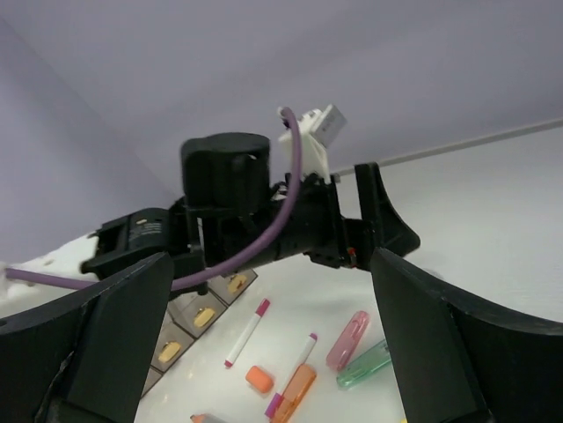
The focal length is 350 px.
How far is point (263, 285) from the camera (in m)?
0.629
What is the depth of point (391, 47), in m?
0.570
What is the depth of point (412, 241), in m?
0.351
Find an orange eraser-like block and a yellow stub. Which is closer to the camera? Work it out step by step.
Orange eraser-like block: at (260, 381), depth: about 47.6 cm
Yellow stub: at (172, 347), depth: about 58.2 cm
Depths: 47.6 < 58.2
Closer: orange eraser-like block
